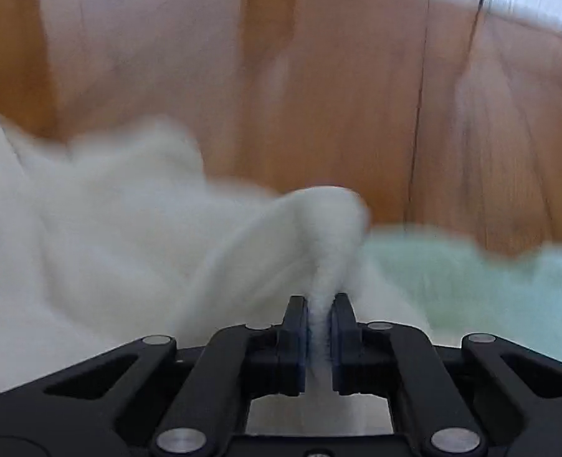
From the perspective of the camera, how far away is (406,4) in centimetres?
90.2

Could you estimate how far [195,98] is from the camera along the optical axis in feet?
1.815

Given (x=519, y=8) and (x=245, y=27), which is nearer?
(x=245, y=27)

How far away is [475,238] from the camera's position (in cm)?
38.9

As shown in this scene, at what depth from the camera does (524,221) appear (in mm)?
410

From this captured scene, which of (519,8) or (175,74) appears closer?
(175,74)

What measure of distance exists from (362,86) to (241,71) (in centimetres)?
16.4

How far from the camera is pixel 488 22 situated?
2.874ft

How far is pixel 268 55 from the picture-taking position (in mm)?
653

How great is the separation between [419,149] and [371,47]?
0.286 metres

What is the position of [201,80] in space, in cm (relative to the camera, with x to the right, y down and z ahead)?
(-10.6, -19.3, 58.6)

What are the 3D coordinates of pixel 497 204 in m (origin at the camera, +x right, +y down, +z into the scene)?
(0.213, -0.022, 0.427)

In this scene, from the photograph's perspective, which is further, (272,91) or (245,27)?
(245,27)

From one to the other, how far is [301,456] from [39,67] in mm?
721

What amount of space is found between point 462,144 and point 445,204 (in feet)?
0.392

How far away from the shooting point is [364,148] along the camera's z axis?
0.486 meters

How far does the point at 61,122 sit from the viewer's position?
50.5 cm

